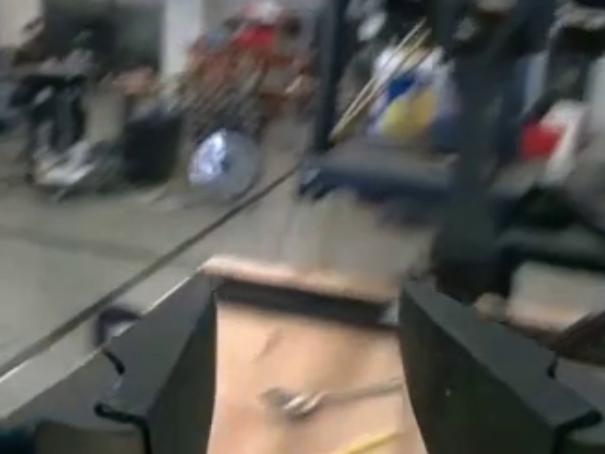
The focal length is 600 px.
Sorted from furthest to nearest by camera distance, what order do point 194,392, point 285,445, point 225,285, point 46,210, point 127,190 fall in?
point 127,190
point 46,210
point 225,285
point 285,445
point 194,392

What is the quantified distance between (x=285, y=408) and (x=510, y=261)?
22.11 inches

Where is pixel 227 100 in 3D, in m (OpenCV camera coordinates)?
(-0.640, -1.068, 4.948)

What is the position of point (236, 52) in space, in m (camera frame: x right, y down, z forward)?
(-0.553, -1.445, 4.852)

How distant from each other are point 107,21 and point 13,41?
2.723ft

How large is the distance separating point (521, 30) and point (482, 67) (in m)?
0.04

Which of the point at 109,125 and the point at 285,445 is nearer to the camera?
the point at 285,445

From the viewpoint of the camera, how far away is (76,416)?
0.195ft

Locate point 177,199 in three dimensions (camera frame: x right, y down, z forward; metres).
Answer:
(-1.002, -0.221, 4.691)

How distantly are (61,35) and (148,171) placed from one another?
55.02 inches

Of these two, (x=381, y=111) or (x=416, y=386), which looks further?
(x=381, y=111)

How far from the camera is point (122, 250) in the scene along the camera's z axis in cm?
353.0

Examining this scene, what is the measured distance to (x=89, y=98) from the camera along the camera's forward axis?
5.11 meters

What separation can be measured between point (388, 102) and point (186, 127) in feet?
12.43

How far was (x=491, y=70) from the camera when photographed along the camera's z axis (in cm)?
48.4

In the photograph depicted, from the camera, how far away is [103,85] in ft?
16.73

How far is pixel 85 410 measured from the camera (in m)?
0.06

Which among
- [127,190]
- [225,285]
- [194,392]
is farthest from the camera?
[127,190]

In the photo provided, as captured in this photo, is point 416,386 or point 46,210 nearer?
point 416,386

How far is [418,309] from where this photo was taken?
9.8 centimetres

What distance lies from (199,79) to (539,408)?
5.09 meters

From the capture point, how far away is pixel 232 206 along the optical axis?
177.66 inches

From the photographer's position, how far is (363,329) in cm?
80.3
